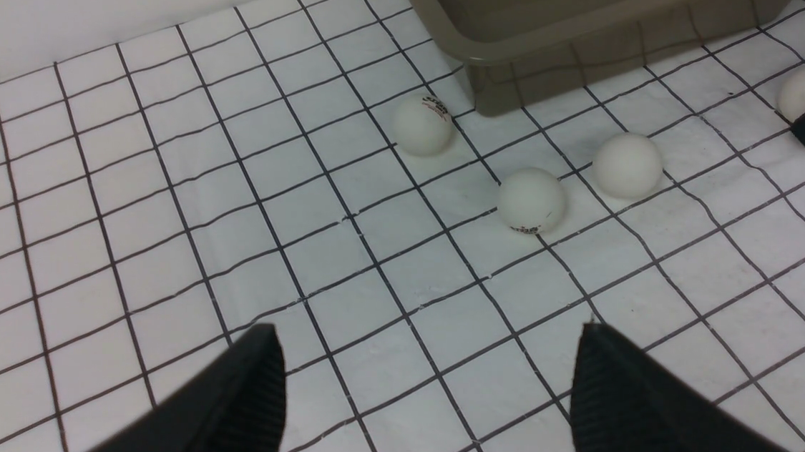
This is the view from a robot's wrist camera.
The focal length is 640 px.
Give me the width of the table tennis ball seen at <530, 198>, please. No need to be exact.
about 4 cm
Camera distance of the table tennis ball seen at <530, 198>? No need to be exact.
about 38 cm
